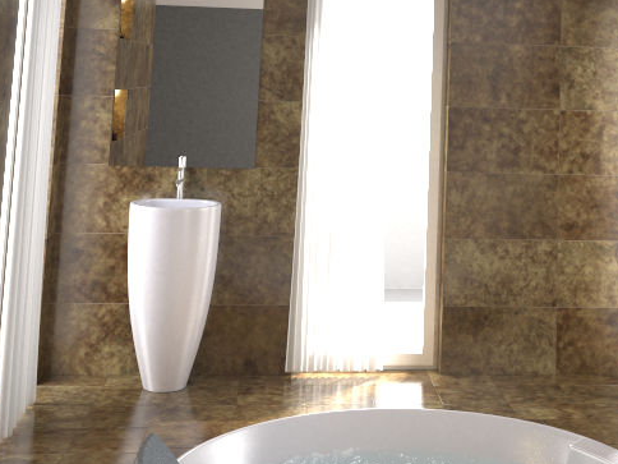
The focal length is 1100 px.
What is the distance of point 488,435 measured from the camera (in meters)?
4.87

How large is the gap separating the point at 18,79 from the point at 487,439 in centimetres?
292

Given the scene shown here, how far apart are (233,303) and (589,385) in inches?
76.3

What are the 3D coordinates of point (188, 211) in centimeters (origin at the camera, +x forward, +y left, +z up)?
(577, 60, 11)

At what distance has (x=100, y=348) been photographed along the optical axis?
6287 mm

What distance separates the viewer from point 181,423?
5.08 meters

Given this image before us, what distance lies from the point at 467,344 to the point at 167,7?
2453mm

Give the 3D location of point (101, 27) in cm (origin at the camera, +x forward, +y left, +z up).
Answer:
(606, 113, 109)

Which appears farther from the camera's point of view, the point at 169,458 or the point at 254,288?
the point at 254,288

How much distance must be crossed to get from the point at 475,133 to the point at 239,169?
4.29 ft

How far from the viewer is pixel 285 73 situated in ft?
20.1

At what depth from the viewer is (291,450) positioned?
15.8 ft

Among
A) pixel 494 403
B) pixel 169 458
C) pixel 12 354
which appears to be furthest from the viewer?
pixel 494 403

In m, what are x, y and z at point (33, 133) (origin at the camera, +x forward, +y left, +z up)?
(5.18, 1.23, 0.45)

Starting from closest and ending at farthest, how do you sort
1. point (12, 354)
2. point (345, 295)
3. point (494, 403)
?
1. point (12, 354)
2. point (494, 403)
3. point (345, 295)

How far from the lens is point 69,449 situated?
17.0 feet

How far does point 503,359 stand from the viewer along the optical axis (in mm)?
6356

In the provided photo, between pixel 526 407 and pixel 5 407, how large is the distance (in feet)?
7.91

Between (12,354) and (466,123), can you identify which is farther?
(466,123)

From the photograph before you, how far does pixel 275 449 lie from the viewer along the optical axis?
4.77 metres

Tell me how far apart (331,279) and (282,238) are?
1.12 feet

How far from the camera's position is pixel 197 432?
4.97 meters

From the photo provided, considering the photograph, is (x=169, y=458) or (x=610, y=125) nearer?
(x=169, y=458)
